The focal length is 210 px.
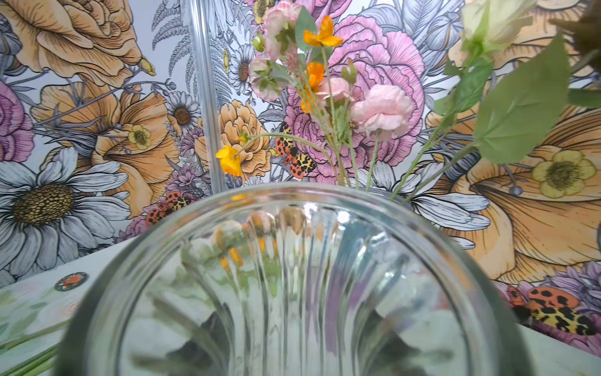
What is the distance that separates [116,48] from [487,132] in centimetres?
78.1

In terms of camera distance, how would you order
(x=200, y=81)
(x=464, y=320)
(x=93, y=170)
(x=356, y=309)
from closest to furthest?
(x=464, y=320) → (x=356, y=309) → (x=93, y=170) → (x=200, y=81)

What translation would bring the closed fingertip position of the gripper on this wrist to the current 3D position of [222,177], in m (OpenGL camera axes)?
(-0.289, 0.131, -0.745)

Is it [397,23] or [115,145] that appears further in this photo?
[115,145]

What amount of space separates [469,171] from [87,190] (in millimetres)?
874

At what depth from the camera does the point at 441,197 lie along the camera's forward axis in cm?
41.1

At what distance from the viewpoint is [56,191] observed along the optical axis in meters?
0.507

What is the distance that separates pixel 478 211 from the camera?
38.1 cm

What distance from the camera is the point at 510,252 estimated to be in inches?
14.55

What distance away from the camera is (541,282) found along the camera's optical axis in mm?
356

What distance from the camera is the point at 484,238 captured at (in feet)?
1.271

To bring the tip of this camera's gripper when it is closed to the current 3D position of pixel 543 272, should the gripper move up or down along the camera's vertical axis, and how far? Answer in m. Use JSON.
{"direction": "down", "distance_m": 0.062}

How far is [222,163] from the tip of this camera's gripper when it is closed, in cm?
32.1

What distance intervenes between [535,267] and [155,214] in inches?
36.92

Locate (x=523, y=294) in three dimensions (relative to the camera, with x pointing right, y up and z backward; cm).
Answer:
(41.0, -15.8, -37.5)

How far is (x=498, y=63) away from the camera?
32.1 centimetres

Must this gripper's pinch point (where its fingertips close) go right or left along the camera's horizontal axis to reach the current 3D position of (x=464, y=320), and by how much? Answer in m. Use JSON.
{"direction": "right", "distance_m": 0.049}

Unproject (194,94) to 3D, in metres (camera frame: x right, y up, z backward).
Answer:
(-0.340, 0.331, -0.711)

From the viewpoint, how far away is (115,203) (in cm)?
60.5

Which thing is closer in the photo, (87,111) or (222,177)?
(87,111)

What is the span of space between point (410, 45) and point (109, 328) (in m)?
0.508

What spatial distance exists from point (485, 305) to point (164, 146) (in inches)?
31.37

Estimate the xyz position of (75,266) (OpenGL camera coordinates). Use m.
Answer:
(-0.518, -0.147, -0.496)

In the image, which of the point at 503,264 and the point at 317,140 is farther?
the point at 317,140

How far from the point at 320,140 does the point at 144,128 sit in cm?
51.8

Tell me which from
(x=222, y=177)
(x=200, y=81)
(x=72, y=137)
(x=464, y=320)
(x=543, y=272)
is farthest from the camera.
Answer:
(x=222, y=177)

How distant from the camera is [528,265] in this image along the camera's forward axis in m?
0.360
